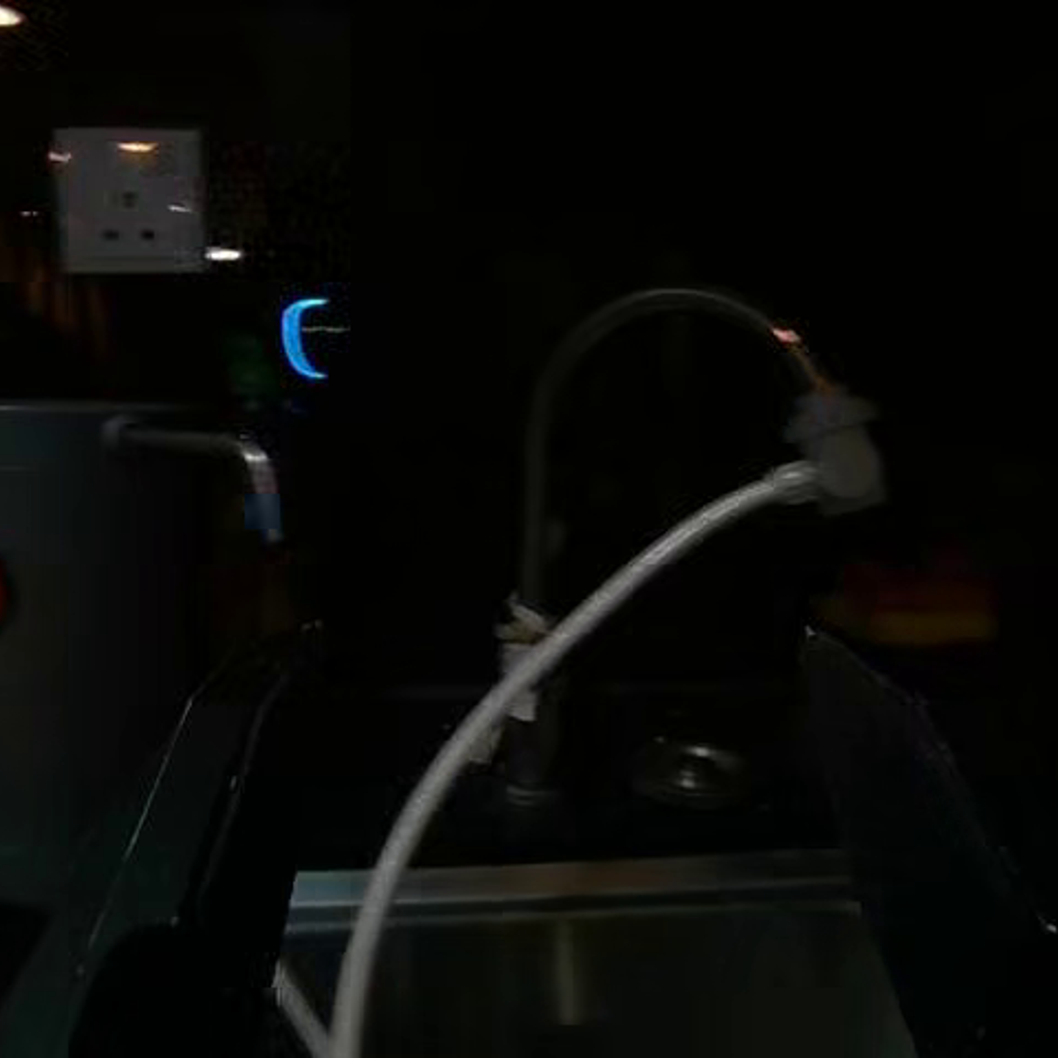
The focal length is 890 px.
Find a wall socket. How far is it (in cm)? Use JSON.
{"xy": [126, 181], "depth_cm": 51.5}
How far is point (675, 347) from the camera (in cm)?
55.7
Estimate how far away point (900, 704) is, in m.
0.087
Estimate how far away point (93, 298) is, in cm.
53.5
